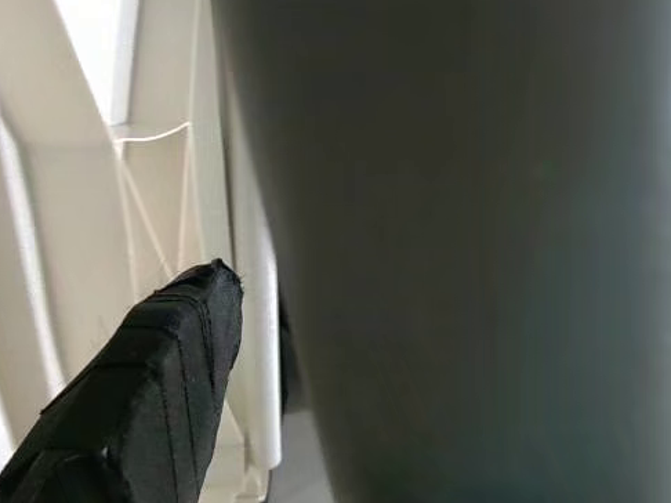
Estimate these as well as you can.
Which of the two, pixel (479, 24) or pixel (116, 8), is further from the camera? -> Pixel (116, 8).
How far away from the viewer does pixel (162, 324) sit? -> Roughly 7.9 cm.
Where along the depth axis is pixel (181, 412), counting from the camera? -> Roughly 7.7 cm.
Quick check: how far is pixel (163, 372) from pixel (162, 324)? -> Roughly 0.9 cm.
